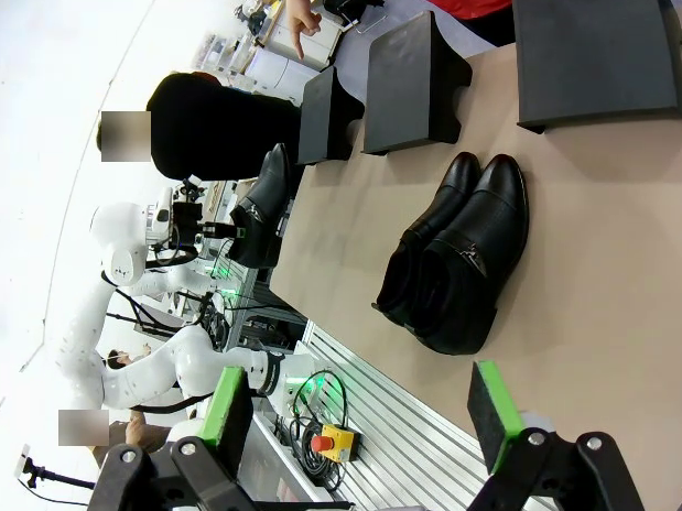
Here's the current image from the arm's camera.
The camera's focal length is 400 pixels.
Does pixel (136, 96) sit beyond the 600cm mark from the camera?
no
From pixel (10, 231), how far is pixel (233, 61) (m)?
about 3.340m
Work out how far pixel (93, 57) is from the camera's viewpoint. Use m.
about 3.649m
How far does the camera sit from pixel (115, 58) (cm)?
about 377.2cm
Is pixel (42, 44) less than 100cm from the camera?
no
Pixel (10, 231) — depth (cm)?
about 362.3cm
